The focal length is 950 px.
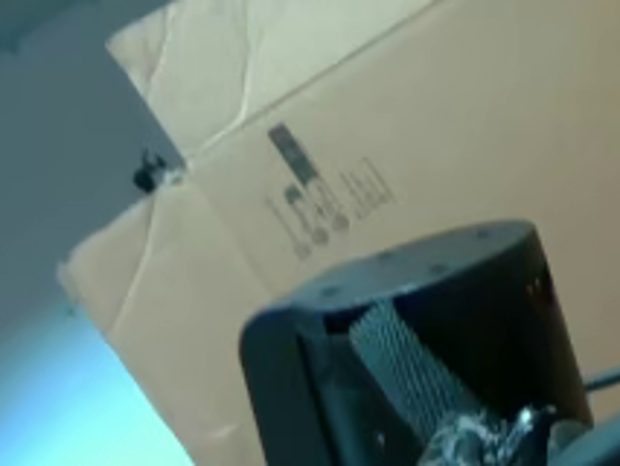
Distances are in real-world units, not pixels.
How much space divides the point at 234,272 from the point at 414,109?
0.788 ft

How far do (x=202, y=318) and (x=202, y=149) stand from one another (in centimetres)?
16.5

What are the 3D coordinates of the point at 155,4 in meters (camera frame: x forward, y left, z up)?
(3.915, 0.594, 0.912)

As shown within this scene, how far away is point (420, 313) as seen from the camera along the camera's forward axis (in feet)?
0.622

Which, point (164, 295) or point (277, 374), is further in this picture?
point (164, 295)

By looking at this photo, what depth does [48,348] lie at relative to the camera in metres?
3.853

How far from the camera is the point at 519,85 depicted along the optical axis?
0.967m

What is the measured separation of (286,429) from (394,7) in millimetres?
817

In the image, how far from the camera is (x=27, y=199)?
389.8cm

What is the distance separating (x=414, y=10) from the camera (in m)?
0.983

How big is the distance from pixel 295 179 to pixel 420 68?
6.71 inches

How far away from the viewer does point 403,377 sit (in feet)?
0.634

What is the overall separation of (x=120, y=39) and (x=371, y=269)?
830mm

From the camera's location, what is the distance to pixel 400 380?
0.194 metres

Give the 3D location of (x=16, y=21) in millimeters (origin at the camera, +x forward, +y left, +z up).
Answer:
(3812, 1070, 801)

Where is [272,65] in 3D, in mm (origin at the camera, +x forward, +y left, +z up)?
(989, 36, 171)

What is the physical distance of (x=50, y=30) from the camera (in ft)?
12.855

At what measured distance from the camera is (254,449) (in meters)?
0.967

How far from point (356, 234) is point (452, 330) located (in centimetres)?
78.2
